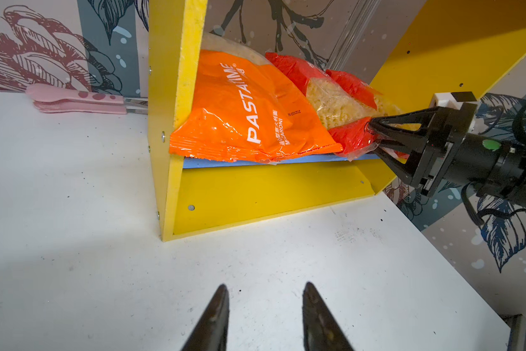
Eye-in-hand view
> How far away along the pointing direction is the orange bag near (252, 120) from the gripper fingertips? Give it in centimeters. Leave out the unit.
14.3
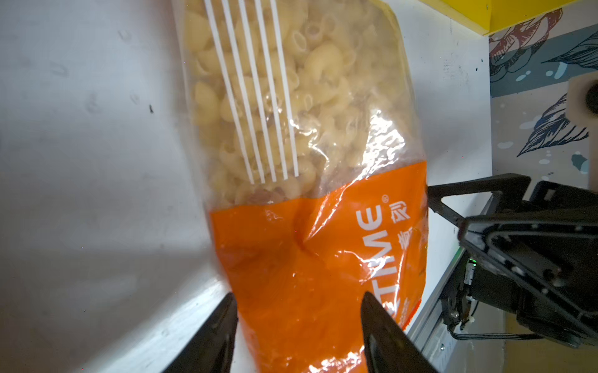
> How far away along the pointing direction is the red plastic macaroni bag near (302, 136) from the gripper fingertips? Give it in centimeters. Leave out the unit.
3.7
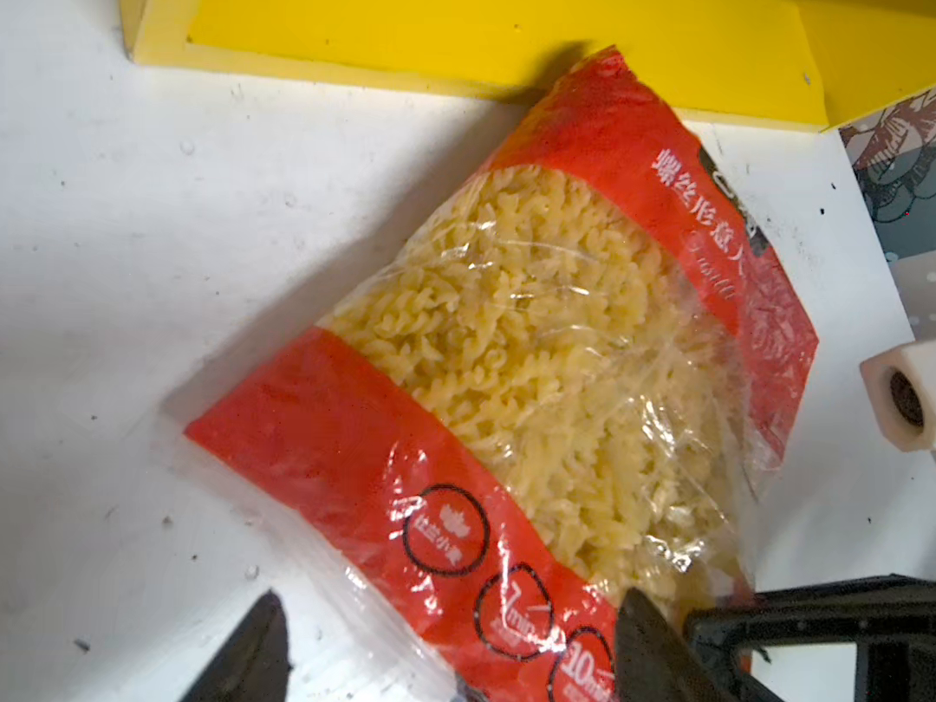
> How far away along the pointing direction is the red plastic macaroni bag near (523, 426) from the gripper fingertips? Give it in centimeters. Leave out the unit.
6.7
